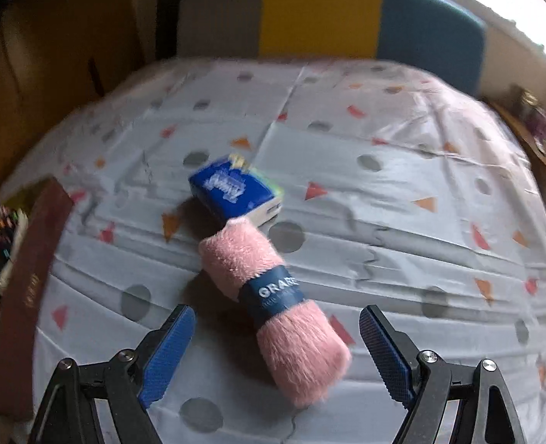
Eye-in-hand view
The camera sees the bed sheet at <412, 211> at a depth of 21.2 cm.
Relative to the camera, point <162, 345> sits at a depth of 7.7 cm.
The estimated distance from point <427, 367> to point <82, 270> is 26.4 cm.
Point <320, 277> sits 17.4 cm from the camera.
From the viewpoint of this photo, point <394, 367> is 6.6 cm away.
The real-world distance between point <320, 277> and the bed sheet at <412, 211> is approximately 12.5 cm.
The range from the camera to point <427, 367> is 5.7 cm.
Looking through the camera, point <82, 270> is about 17.1 cm away.
